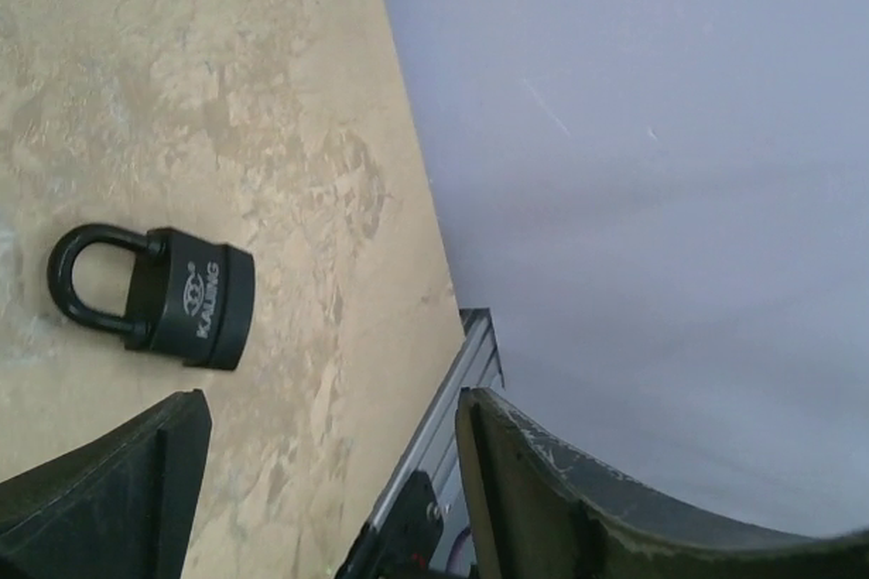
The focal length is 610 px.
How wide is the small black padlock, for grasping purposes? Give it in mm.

51 mm

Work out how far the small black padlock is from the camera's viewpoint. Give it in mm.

248 mm

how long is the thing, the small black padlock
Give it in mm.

86 mm

